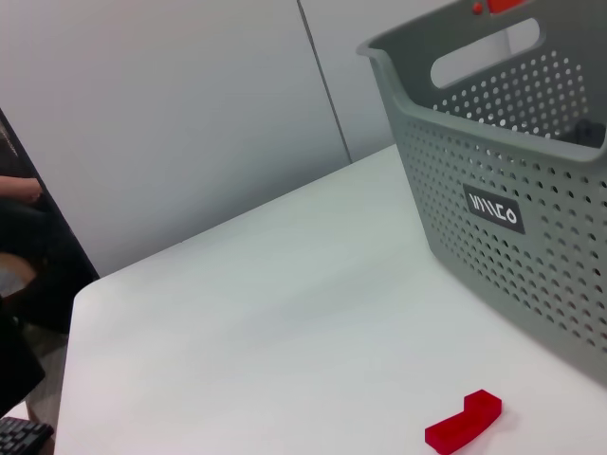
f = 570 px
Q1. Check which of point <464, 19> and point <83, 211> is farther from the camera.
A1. point <83, 211>

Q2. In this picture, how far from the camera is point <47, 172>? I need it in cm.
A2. 74.8 cm

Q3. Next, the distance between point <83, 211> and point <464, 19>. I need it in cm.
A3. 54.0 cm

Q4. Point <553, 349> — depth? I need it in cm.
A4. 35.9 cm

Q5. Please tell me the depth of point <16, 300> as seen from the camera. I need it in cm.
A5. 214.7 cm

